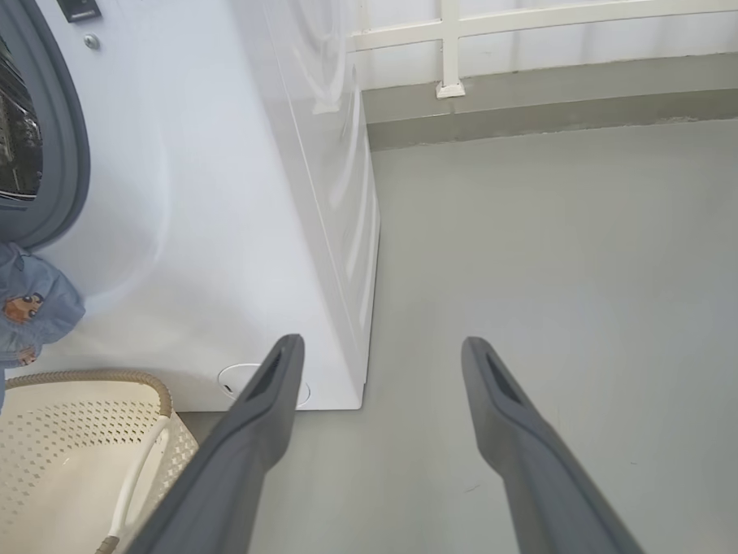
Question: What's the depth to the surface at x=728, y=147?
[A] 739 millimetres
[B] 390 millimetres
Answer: [A] 739 millimetres

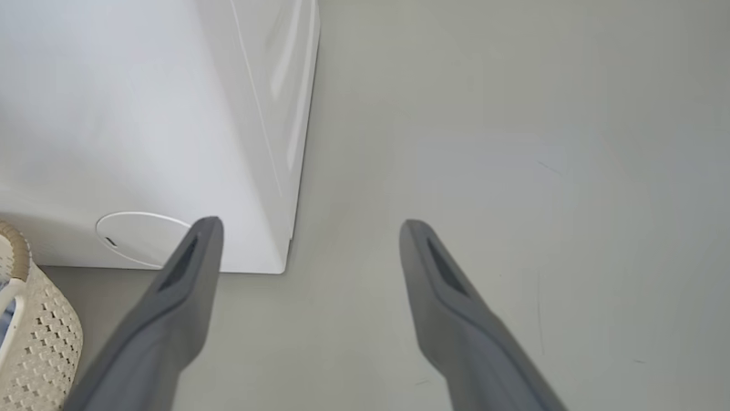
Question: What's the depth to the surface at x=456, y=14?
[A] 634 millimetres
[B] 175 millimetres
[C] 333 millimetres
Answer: [A] 634 millimetres

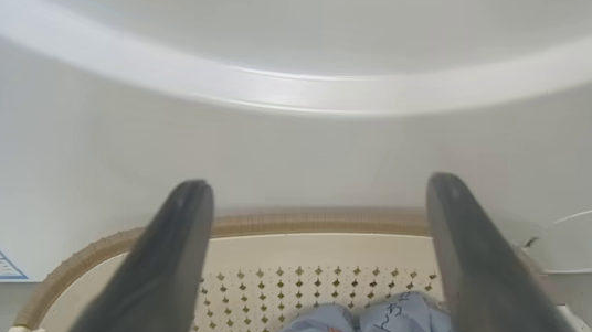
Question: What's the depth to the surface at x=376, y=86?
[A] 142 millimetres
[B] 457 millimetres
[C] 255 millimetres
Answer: [C] 255 millimetres

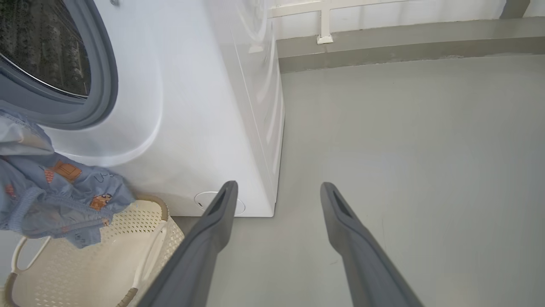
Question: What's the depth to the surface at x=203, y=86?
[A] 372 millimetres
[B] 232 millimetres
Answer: [B] 232 millimetres

